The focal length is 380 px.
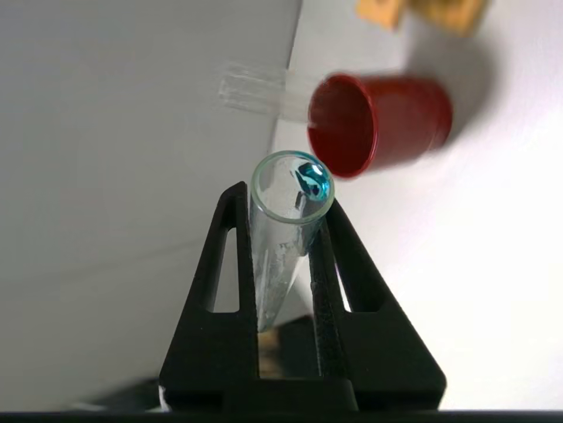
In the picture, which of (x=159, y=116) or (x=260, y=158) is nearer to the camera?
(x=159, y=116)

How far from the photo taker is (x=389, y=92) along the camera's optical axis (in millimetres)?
280

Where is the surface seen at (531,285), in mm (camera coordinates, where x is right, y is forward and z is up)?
(182, 295, -54)

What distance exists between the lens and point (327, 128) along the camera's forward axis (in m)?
0.334

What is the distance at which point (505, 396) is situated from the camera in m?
0.332

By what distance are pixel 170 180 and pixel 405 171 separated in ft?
1.028

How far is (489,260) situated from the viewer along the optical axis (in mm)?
318

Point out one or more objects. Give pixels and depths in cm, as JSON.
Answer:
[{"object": "red cup", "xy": [376, 132], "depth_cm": 27.0}]

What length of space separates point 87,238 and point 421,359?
1.757ft

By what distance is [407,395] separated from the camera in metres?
0.068

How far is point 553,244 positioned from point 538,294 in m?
0.040

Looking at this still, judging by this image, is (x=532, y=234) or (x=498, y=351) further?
(x=498, y=351)

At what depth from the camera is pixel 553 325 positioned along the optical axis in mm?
288

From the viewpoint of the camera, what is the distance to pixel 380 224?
413 millimetres

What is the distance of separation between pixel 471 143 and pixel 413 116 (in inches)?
2.25

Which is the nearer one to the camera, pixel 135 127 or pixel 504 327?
pixel 504 327

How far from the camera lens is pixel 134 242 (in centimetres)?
56.6

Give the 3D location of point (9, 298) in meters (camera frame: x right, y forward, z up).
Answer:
(-0.395, 0.509, -0.127)
